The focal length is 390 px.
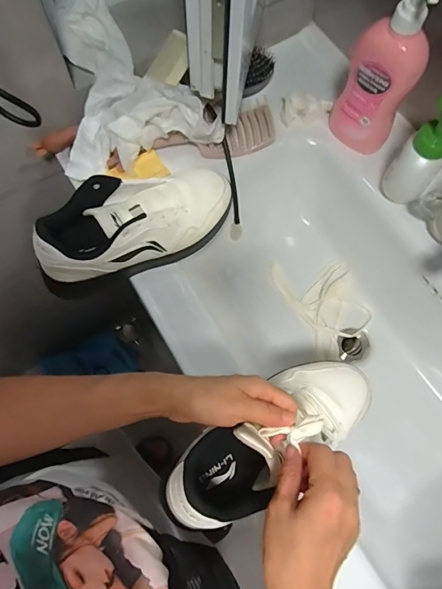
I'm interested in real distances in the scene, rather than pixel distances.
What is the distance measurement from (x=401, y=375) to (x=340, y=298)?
18.1cm

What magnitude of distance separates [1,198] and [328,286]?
0.570 metres

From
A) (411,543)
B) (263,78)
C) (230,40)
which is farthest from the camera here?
(263,78)

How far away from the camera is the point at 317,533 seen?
26.4cm

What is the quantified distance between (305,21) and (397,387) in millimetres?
633

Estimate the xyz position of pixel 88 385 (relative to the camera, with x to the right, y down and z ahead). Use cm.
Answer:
(-11.1, 7.8, 31.6)

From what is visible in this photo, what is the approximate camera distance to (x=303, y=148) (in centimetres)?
63.3

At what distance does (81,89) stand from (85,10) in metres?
0.112

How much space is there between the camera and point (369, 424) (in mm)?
659

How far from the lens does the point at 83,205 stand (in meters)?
0.487

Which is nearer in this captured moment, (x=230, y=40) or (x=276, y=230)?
(x=230, y=40)

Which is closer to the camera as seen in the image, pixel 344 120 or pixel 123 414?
pixel 123 414

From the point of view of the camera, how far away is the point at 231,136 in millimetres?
623

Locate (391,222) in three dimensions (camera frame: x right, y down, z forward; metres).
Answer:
(0.287, -0.116, 0.673)

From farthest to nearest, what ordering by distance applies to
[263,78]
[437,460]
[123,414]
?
1. [263,78]
2. [437,460]
3. [123,414]

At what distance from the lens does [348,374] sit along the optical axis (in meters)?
0.475

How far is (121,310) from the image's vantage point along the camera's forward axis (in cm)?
107.9

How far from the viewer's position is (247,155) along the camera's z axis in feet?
2.060

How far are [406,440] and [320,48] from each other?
0.662 meters

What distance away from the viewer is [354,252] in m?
0.710

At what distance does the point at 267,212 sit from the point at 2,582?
1.987 feet

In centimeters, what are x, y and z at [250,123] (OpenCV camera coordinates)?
(4.5, -26.3, 63.0)

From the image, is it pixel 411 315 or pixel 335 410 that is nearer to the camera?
pixel 335 410
